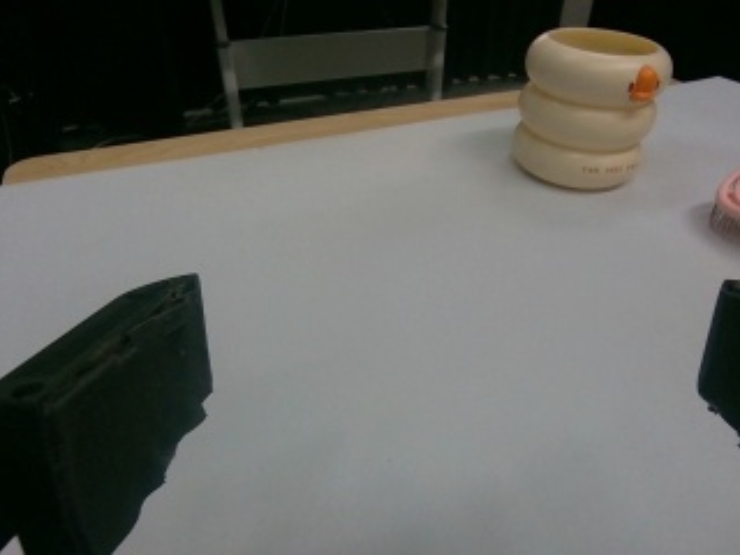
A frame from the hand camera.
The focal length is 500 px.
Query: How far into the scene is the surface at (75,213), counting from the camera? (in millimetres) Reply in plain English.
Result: The surface at (75,213) has a depth from the camera of 346mm.
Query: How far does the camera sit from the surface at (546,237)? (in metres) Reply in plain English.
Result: The estimated depth of the surface at (546,237) from the camera is 0.326m.
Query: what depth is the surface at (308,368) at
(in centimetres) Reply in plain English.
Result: The surface at (308,368) lies at roughly 23.8cm from the camera.
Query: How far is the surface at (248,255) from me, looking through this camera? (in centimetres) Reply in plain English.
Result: Measured from the camera, the surface at (248,255) is 30.9cm away.
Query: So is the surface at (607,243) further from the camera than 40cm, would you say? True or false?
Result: False
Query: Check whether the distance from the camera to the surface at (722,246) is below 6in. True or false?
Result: False
